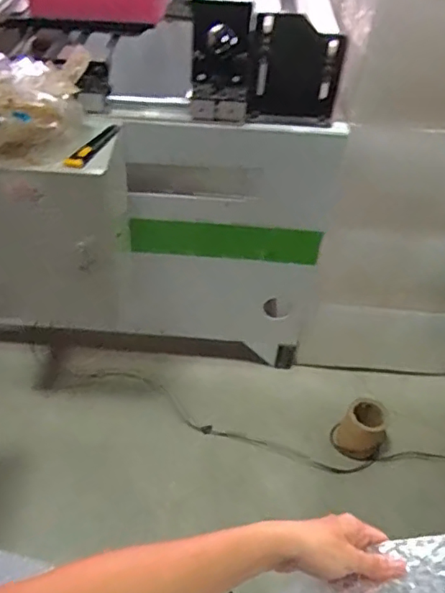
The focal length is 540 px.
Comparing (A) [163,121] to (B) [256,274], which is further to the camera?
(B) [256,274]

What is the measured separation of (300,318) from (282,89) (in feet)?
2.00

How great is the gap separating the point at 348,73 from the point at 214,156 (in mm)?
300

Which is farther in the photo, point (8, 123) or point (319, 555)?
point (8, 123)

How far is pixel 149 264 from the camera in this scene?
53.53 inches

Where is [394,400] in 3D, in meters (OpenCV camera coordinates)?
(0.483, 0.295, 1.547)

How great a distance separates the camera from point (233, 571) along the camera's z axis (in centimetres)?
43.0

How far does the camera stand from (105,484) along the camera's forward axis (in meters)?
1.38

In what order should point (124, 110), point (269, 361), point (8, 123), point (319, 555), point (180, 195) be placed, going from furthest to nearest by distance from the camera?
point (269, 361) > point (180, 195) > point (124, 110) > point (8, 123) > point (319, 555)

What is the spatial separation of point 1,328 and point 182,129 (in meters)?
0.91

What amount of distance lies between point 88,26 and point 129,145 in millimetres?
306

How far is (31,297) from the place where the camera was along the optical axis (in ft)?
4.63

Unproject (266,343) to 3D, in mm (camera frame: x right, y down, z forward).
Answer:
(122, 131, 1521)

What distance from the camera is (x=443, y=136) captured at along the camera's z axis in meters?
1.13

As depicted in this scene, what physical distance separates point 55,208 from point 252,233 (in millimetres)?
460

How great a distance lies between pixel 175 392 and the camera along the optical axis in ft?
5.25

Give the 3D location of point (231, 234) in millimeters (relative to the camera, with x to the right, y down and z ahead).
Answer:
(20, -148, 1321)

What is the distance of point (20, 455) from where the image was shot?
136.5cm

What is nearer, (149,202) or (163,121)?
(163,121)

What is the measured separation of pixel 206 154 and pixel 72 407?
76.8 cm

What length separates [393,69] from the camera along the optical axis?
1086 mm

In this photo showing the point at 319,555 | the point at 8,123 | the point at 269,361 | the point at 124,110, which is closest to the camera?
the point at 319,555

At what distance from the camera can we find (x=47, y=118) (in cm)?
97.4
